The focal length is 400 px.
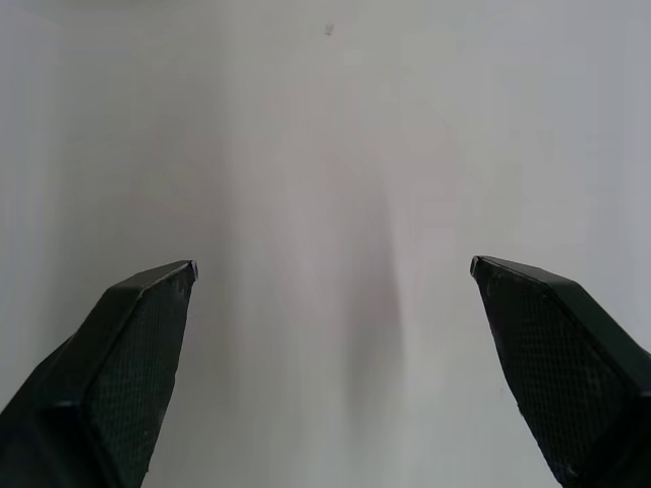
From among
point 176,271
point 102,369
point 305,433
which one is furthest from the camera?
point 305,433

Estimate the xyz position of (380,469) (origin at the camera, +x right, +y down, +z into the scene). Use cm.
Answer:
(1.9, 7.0, 12.4)

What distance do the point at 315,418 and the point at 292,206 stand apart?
0.069m

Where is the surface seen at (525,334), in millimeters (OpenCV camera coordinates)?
(39, 18, 76)

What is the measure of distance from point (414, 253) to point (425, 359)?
36 mm

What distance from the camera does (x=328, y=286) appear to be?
0.134 meters

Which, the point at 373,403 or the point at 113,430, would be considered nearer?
the point at 113,430

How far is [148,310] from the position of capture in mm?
72

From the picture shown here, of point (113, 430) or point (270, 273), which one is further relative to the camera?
point (270, 273)

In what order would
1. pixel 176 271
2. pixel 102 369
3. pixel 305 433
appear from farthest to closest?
pixel 305 433, pixel 176 271, pixel 102 369

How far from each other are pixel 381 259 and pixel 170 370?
0.260 ft

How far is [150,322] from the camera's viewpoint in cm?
7.3

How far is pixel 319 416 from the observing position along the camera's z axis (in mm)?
124

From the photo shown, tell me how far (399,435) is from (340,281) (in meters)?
0.052

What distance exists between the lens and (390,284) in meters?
0.136

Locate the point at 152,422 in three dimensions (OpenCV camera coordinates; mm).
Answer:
(-30, 32, 71)

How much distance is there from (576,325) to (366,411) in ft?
0.258

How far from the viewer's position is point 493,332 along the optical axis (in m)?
0.091

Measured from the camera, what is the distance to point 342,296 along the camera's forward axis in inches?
5.26

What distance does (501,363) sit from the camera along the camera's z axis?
0.088 metres

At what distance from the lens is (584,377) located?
0.062 metres

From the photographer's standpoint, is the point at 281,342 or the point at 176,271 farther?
the point at 281,342
